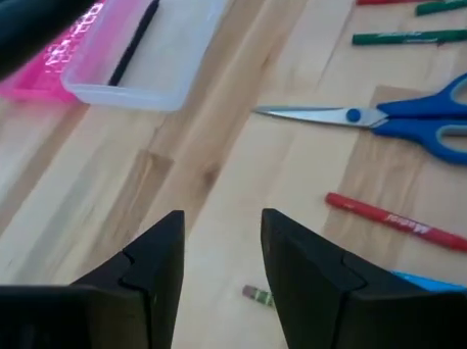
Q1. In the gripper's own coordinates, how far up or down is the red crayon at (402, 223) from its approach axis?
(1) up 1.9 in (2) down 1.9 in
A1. (2)

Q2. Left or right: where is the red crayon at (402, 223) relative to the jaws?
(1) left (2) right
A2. (2)

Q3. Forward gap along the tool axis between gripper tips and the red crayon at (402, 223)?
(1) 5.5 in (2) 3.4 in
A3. (2)

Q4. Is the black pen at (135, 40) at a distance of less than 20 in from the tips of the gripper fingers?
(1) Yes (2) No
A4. (1)

